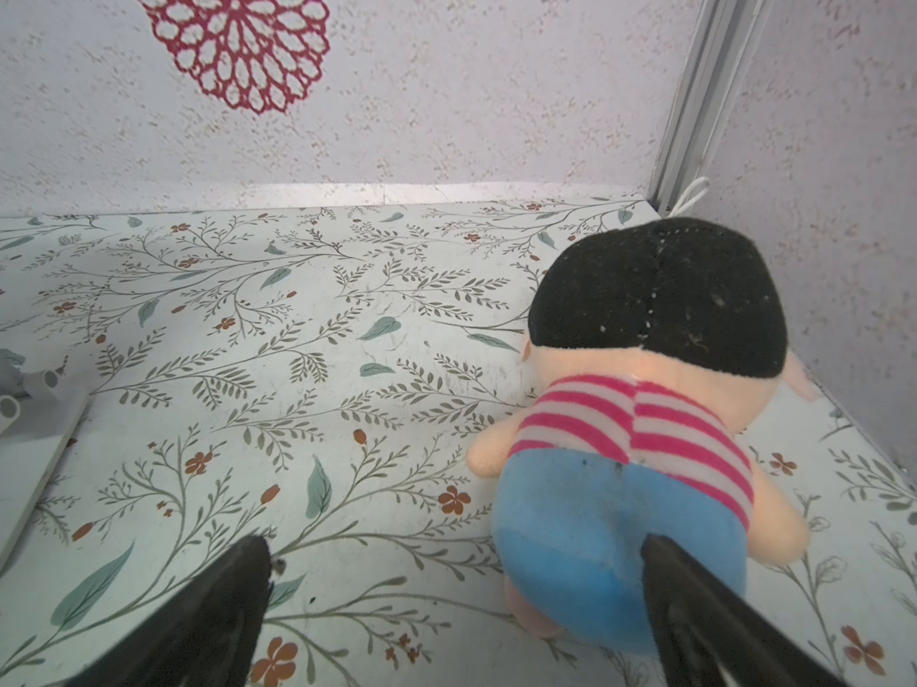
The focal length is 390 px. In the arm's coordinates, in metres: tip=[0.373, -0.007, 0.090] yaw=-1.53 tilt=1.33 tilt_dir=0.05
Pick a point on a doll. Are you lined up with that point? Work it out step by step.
Doll: pixel (655, 324)
Going straight down, the gripper lands at: (462, 653)
Offset right in the picture ~ 0.078 m
Offset up in the picture ~ 0.078 m
Picture right, in the arm's axes = (cos(yaw), sin(yaw)) = (cos(-1.53), sin(-1.53)) = (0.041, -0.999)
Picture up, in the arm's axes = (-sin(yaw), cos(yaw)) = (0.999, 0.041)
Move = offset right * picture right + offset up * picture up = 0.078 * (0.041, -0.999) + 0.078 * (0.999, 0.041) = (0.081, -0.075) m
Goal = tip + move = (0.373, -0.007) + (0.081, -0.075) = (0.454, -0.082) m
Length of the move = sqrt(0.081**2 + (-0.075)**2) = 0.110 m
Lined up (within 0.02 m)? 0.110 >= 0.02, so no
